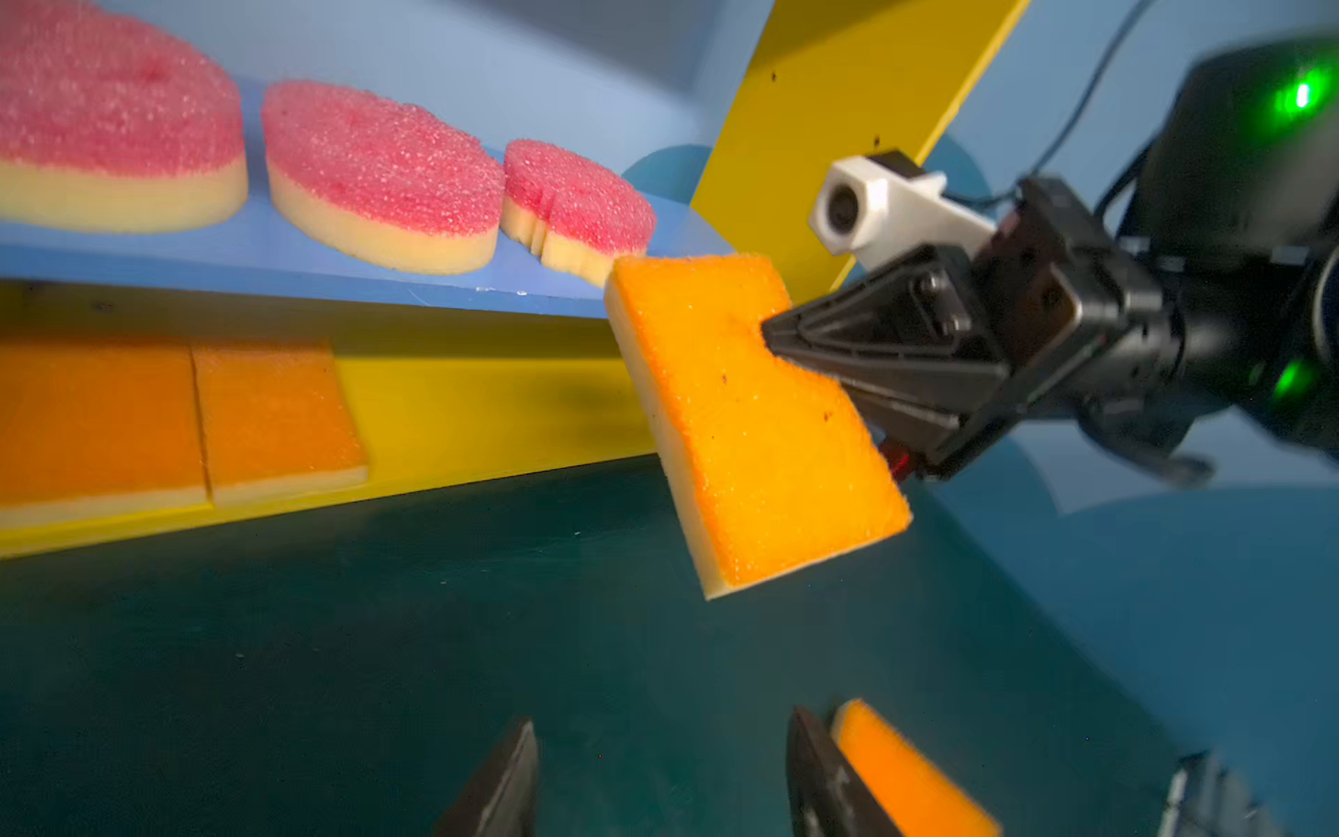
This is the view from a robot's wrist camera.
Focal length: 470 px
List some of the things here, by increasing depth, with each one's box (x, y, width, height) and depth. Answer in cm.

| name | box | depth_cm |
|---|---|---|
| pink sponge | [262, 81, 242, 193] | 18.7 |
| pink sponge | [501, 140, 155, 147] | 26.2 |

